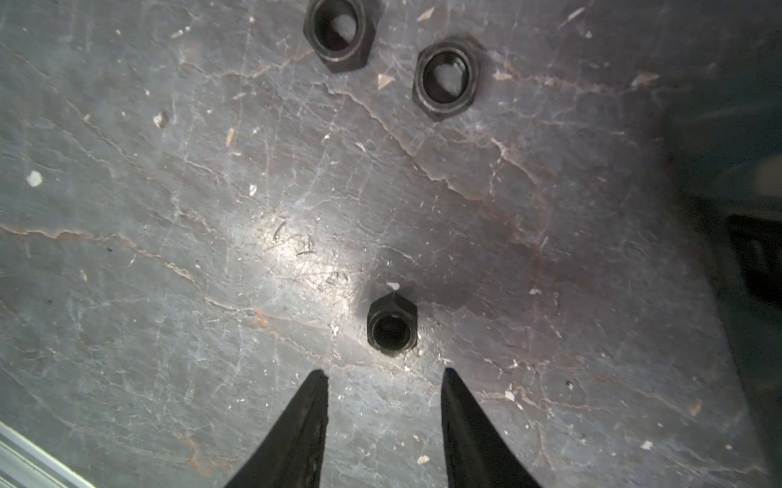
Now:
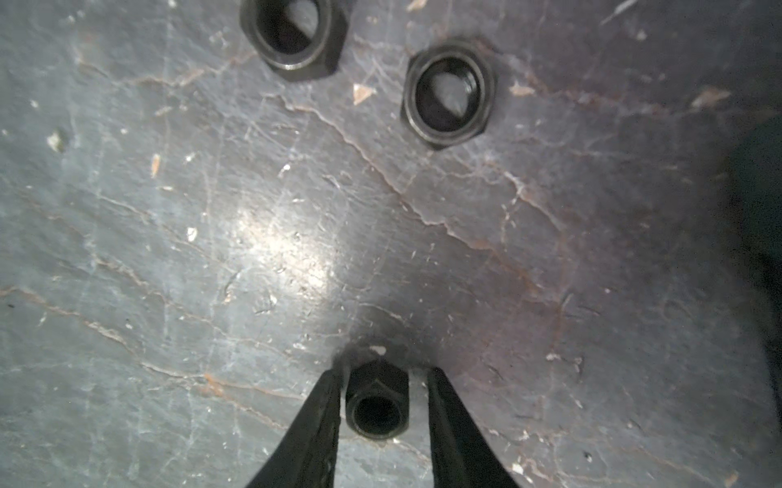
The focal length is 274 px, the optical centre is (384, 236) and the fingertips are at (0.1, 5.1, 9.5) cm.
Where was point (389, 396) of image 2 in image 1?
[402, 316]
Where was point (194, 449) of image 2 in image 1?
[240, 376]
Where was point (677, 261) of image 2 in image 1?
[630, 209]
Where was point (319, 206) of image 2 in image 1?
[350, 167]
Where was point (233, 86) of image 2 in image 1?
[291, 76]
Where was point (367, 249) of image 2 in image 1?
[386, 201]
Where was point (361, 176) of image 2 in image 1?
[383, 143]
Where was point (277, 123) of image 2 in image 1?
[321, 104]
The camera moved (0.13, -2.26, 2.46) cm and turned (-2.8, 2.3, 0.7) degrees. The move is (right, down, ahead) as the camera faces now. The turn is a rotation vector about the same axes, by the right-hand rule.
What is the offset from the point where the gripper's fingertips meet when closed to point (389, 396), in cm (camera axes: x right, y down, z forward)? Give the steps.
Same point in image 1: (402, 316)
Lens distortion: small
With the camera's turn undone = (402, 316) rotated by (2.8, -2.3, -0.7) degrees = (392, 301)
Disparity in y = 301 - 396 = -95 px
Pixels from centre = 301 - 236 = 65 px
Depth = (focal length * move down - pixels from centre * move ahead) / disparity = (274 * (-2.26) - 65 * 2.46) / (-95) = (-619.24 - 159.9) / (-95) = -779.14 / (-95) = 8.2 cm
Right of the camera ≈ 0.2 cm
Down from the camera ≈ 4.5 cm
From the fingertips = (right, down, depth) - fingertips = (0.2, 4.5, 8.2) - (0.1, 5.1, 9.5) = (0.1, -0.6, -1.3) cm
Would the fingertips close on that exact spot? maybe
